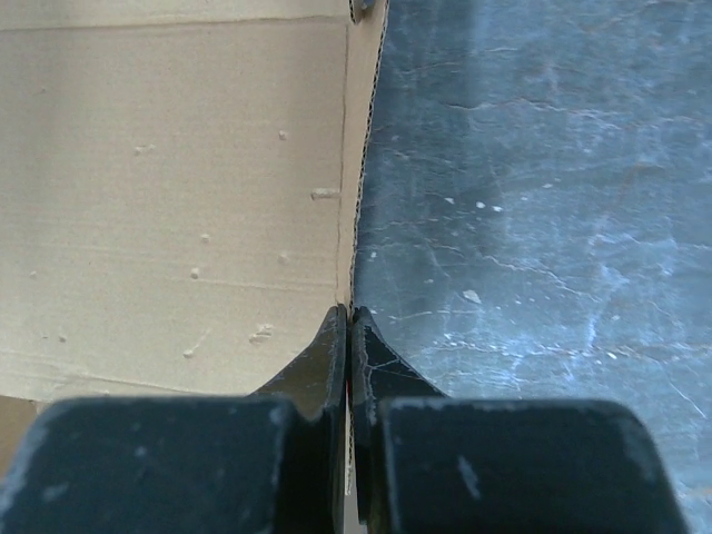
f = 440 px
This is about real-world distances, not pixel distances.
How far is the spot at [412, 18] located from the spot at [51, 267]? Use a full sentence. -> The straight-line distance between the spot at [412, 18] and the spot at [51, 267] is 21.1 cm.
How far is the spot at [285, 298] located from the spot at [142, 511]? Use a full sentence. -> The straight-line distance between the spot at [285, 298] and the spot at [142, 511] is 17.8 cm.
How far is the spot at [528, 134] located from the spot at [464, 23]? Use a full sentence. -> The straight-line distance between the spot at [528, 134] and the spot at [464, 23] is 5.0 cm.
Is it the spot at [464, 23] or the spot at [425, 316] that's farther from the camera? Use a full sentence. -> For the spot at [464, 23] versus the spot at [425, 316], the deeper object is the spot at [425, 316].
